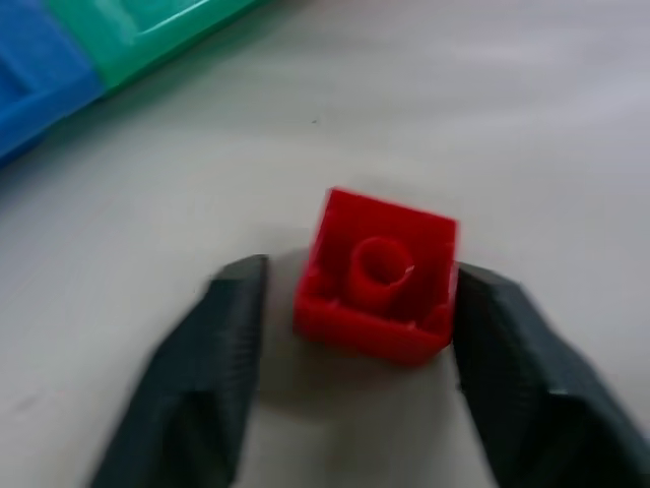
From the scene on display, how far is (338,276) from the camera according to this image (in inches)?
3.85

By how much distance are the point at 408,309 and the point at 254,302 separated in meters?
0.036

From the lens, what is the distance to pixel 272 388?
0.094m

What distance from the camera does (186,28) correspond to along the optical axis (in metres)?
0.126

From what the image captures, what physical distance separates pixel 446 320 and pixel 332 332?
0.025 metres

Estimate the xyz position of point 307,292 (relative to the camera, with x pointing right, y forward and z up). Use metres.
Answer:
(-0.004, 0.088, -0.010)

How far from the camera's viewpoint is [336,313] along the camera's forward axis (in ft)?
0.268

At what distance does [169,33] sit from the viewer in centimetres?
12.2

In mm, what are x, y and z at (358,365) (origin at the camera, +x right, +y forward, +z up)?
(8, 97, -29)

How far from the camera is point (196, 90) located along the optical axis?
13.7 cm

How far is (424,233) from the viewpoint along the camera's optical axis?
9.6 centimetres

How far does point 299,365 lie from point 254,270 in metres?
0.026

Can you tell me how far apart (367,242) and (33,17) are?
10.4 centimetres

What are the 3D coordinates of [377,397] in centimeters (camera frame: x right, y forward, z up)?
(1.2, 9.4, -3.6)

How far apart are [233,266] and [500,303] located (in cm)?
5.8

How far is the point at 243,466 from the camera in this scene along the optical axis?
8.6 centimetres

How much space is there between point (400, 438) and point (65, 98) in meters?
0.121

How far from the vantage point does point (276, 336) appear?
9.8 cm
